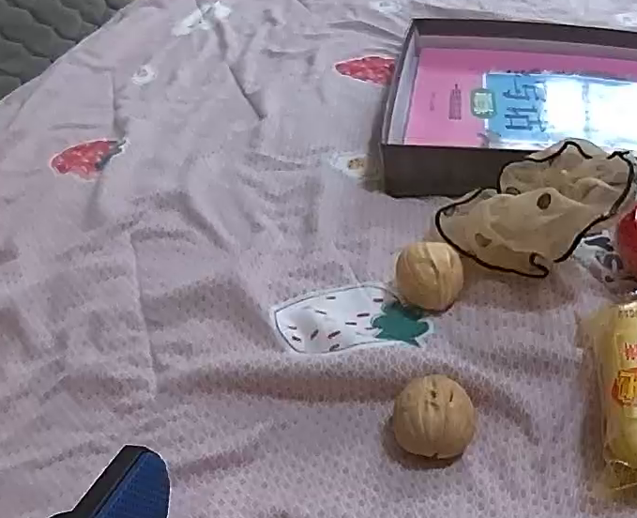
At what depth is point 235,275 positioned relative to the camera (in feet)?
0.992

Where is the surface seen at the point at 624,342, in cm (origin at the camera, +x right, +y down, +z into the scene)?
(12.3, 3.3, 21.0)

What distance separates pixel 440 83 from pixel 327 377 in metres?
0.307

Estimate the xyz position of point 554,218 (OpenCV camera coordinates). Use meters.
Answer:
(0.106, -0.019, 0.247)

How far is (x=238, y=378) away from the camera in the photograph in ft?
0.825

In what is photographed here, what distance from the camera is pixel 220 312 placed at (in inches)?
11.27

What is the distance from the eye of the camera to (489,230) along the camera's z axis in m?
0.264

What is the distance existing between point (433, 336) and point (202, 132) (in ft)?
0.865

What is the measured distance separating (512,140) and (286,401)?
252mm

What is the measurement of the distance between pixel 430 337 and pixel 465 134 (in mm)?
191

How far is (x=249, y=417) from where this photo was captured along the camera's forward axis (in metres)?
0.239

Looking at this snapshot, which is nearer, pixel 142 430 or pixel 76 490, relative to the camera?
pixel 76 490

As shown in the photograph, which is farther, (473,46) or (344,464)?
(473,46)

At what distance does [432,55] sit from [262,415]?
38.5cm

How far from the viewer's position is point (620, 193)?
9.41 inches

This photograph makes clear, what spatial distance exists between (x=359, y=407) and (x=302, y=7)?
53.2cm

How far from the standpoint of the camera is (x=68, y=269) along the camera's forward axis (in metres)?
0.326

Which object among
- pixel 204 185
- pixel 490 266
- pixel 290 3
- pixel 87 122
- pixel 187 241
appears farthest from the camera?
pixel 290 3

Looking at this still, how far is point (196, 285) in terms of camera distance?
302 mm

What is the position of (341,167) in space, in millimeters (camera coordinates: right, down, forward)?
(15, -62, 390)

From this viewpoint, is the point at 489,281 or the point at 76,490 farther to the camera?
the point at 489,281

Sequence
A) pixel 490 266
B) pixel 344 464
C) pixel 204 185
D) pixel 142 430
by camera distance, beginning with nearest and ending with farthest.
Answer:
pixel 344 464
pixel 142 430
pixel 490 266
pixel 204 185

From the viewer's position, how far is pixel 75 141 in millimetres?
452
